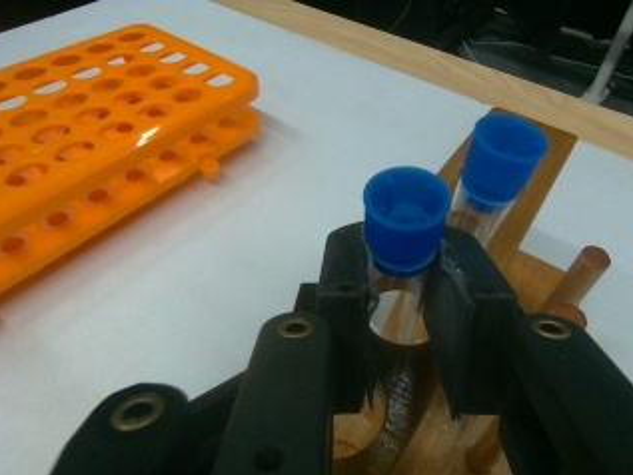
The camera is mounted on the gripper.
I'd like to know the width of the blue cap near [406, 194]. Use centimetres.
1.3 cm
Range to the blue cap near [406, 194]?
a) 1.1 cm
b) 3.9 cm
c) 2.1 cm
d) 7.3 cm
d) 7.3 cm
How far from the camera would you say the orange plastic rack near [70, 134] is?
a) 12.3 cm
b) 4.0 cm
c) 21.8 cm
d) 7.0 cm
c) 21.8 cm
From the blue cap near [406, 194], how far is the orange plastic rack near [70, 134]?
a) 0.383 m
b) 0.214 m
b) 0.214 m
